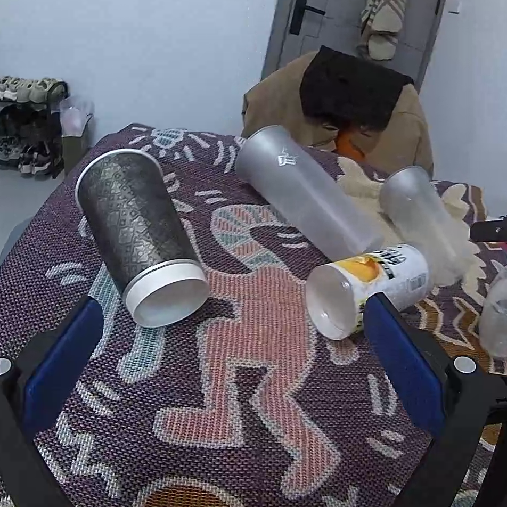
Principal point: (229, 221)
> where is the dark patterned cup relative to the camera? answer as x, y, z in metres, using x right, y down, z forward.
(-0.060, 0.027, 0.219)
> I need the 3D location of the brown coat in the camera's coordinate frame (x right, y down, z forward). What is it in metres?
(0.123, -0.320, 0.961)
